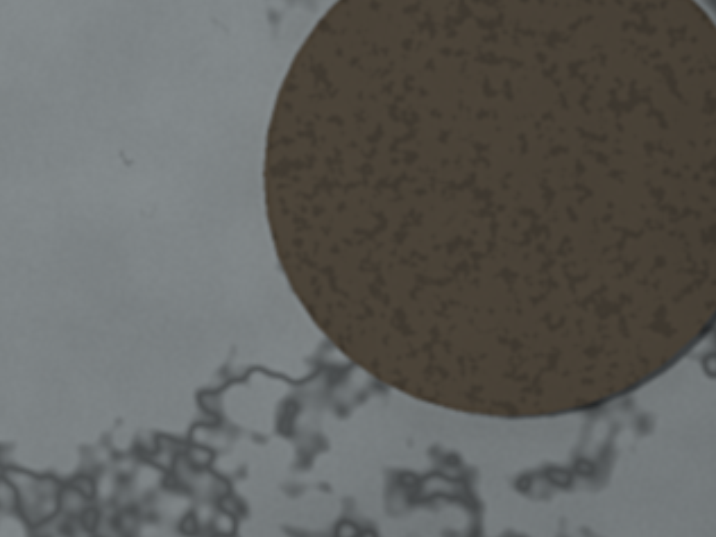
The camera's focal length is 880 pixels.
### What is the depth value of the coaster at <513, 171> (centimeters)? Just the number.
17.1

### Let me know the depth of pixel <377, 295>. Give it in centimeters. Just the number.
17.3

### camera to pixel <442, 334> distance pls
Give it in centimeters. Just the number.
17.3

